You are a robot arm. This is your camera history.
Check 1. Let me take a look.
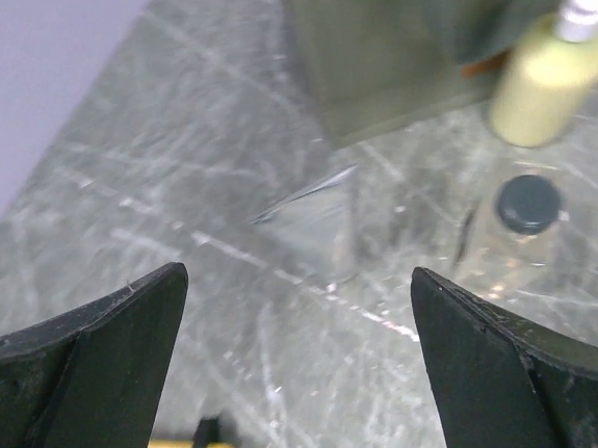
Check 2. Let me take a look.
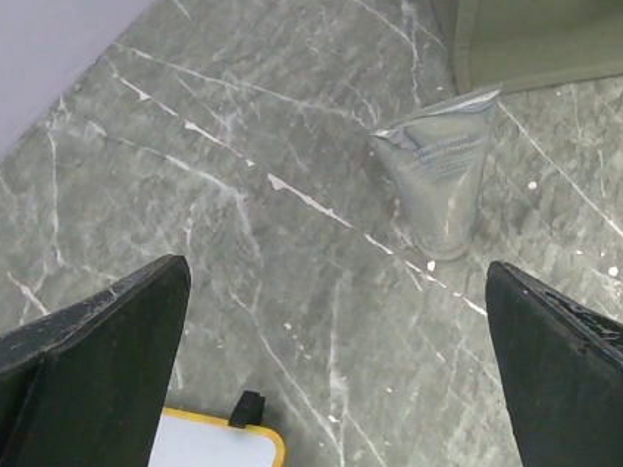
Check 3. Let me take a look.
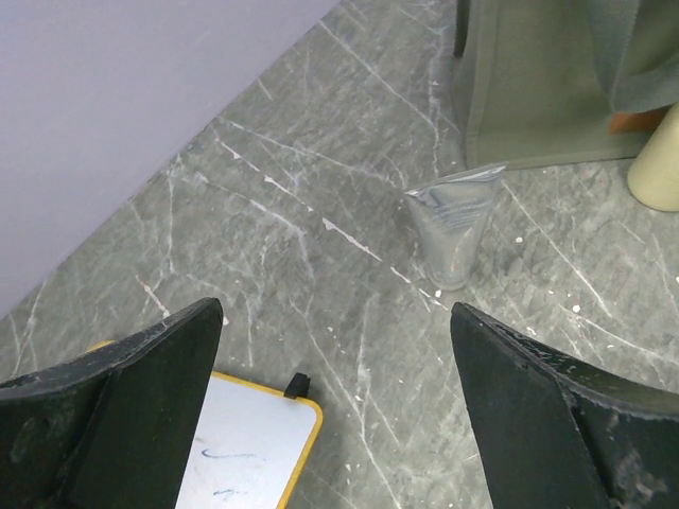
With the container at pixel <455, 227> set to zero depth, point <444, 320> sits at 11cm.
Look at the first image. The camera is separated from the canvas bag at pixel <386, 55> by 37cm.
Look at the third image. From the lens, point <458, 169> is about 53cm away.
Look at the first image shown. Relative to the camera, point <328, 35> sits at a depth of 33cm.
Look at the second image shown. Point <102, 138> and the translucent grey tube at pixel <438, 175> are 40cm apart.
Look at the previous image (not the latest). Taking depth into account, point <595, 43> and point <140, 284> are 48cm apart.
